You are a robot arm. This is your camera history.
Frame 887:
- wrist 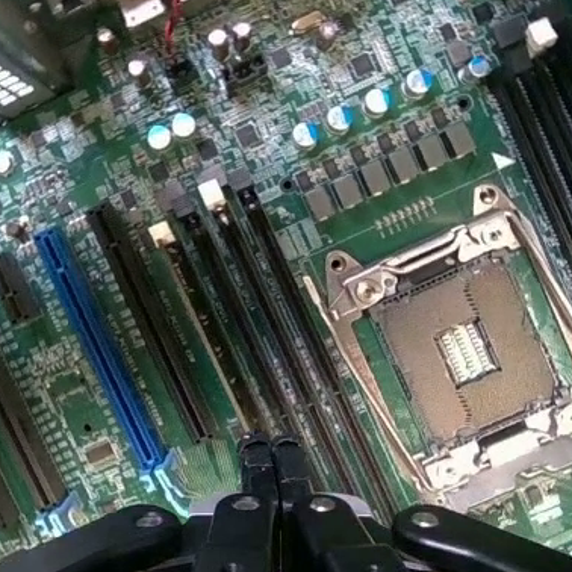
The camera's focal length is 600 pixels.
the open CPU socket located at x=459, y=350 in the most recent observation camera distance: 0.208 m.
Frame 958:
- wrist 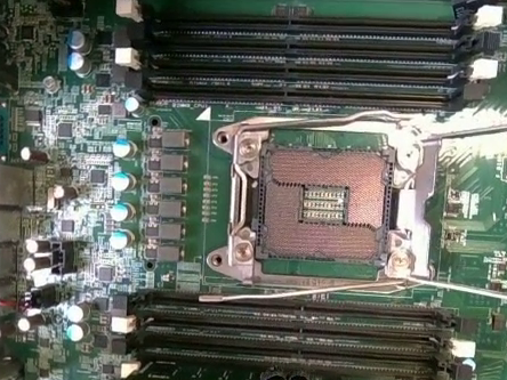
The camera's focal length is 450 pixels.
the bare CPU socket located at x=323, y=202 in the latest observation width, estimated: 0.057 m.
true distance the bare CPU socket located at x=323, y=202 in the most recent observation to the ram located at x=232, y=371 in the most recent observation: 0.087 m.
